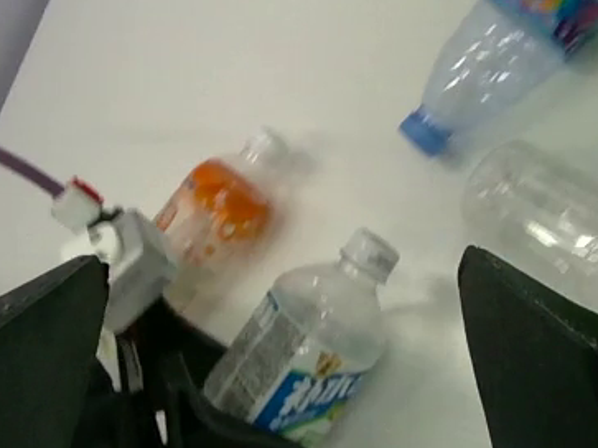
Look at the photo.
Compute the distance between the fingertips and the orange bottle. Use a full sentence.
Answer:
Measured from the fingertips, the orange bottle is 328 mm away.
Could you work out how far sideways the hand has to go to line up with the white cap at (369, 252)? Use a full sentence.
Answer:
Measured sideways from the fingers, the position of the white cap at (369, 252) is 43 mm to the right.
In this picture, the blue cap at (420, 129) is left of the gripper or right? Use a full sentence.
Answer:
The blue cap at (420, 129) is positioned to the gripper's right.
